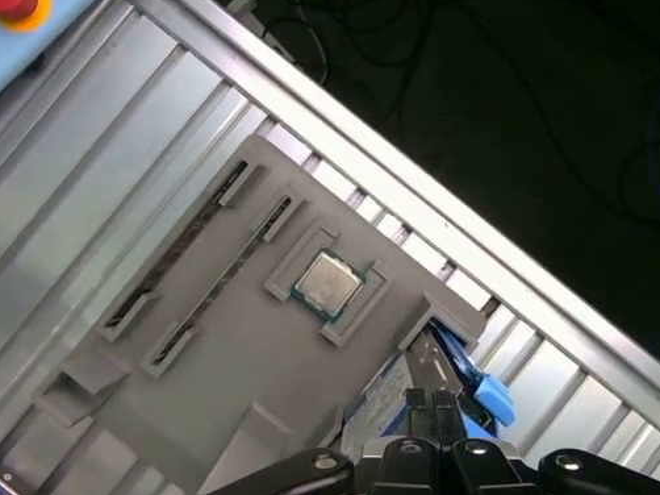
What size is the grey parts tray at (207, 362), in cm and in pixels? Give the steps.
True span ≈ 21.7 cm
Opposite edges: (167, 477), (372, 226)
Apparent span = √((372 - 167)² + (477 - 226)²) = 324 px
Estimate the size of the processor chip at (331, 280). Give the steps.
True span ≈ 3.6 cm
Opposite edges: (311, 307), (345, 263)
Apparent span = √((345 - 311)² + (307 - 263)²) = 56 px
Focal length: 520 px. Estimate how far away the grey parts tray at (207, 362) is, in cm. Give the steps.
Distance = focal length · true span / apparent span = 520 · 21.7 / 324 = 34.8 cm
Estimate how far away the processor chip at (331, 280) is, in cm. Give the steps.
Distance = focal length · true span / apparent span = 520 · 3.6 / 56 = 33.4 cm
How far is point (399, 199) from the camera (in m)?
0.361
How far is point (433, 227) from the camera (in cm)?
36.1
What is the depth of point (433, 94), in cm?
119.6
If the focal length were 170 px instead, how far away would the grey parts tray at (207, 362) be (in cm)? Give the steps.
Distance = focal length · true span / apparent span = 170 · 21.7 / 324 = 11.4 cm
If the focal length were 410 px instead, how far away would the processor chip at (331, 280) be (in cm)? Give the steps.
Distance = focal length · true span / apparent span = 410 · 3.6 / 56 = 26.4 cm
